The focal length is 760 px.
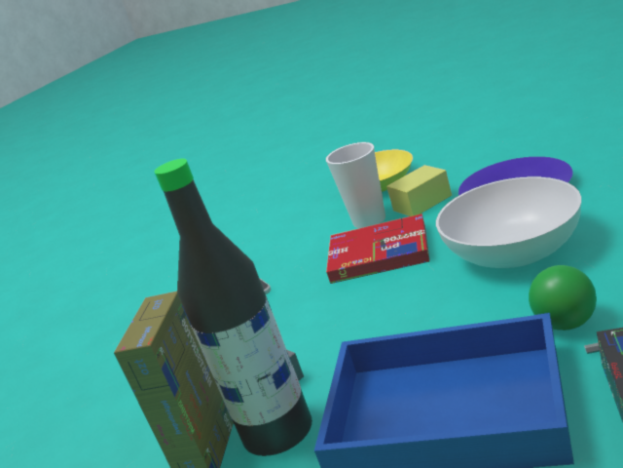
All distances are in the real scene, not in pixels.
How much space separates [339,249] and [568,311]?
382 mm

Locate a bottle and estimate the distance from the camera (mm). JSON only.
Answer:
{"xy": [234, 324], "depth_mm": 683}

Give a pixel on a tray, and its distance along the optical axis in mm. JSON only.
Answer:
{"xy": [448, 399], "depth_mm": 739}

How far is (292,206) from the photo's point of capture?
130.3cm

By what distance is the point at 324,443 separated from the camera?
0.68 metres

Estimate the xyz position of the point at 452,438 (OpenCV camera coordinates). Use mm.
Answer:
(118, 172, 637)

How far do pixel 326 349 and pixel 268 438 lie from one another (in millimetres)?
170

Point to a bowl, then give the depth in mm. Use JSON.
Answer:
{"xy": [510, 221], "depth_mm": 999}

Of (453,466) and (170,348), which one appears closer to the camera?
(453,466)

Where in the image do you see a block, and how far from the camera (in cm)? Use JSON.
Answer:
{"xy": [420, 190], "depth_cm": 111.6}

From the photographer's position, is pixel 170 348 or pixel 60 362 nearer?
pixel 170 348

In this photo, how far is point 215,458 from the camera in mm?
746

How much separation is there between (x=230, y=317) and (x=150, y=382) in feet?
0.31

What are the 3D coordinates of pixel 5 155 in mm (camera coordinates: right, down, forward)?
(-961, -246, 2373)

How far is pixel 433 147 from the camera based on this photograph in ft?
4.43

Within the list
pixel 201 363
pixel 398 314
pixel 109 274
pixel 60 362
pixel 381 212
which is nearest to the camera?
pixel 201 363

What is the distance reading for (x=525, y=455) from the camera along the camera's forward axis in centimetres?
63.1

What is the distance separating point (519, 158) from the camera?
115.5 centimetres

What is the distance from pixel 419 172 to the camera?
1156 millimetres

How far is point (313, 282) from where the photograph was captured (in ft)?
3.40

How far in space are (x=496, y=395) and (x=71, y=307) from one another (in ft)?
2.42
